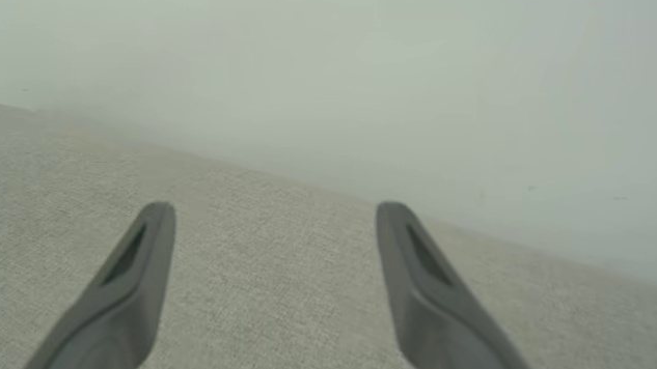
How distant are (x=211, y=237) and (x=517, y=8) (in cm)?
31.0

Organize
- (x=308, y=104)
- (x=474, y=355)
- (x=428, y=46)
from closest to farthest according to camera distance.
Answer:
(x=474, y=355) → (x=428, y=46) → (x=308, y=104)

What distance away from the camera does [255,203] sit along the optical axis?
0.358m

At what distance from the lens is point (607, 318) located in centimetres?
29.4

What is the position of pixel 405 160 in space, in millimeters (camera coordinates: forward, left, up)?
(525, -76, 25)

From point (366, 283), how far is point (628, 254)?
1.043 feet

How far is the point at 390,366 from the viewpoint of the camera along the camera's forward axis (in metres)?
0.240

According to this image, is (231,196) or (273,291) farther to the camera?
(231,196)

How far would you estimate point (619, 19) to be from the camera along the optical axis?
40.8cm

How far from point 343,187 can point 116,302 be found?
49.2 centimetres

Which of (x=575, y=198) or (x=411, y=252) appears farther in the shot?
(x=575, y=198)

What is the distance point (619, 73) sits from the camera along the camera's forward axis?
0.425 meters

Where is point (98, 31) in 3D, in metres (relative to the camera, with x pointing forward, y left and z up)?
(0.596, 0.285, 0.190)

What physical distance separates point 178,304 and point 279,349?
0.197 ft

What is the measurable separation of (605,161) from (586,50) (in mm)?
99

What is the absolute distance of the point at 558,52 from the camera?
1.423 feet

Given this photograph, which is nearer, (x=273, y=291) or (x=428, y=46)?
(x=273, y=291)

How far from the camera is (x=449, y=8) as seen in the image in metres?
0.447

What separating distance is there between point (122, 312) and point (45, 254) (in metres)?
0.245

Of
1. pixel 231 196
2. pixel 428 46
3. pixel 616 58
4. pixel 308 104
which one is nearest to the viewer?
pixel 231 196

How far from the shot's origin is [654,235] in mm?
472

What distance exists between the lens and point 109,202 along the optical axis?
33.8cm

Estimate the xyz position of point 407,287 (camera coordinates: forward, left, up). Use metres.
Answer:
(0.086, -0.013, -0.017)
